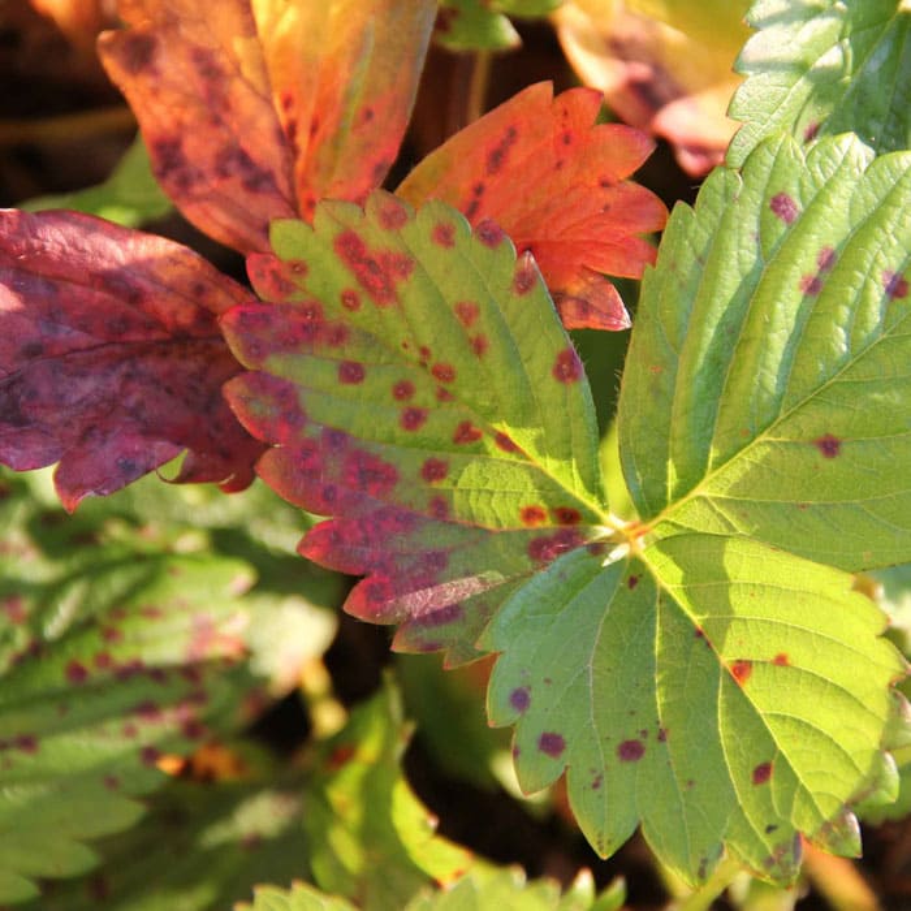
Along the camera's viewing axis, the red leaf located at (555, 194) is 24.6 centimetres out.
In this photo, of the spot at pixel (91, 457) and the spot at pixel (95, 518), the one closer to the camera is the spot at pixel (91, 457).
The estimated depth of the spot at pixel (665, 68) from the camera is 29.7 centimetres.
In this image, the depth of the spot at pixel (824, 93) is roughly 25.7 centimetres.
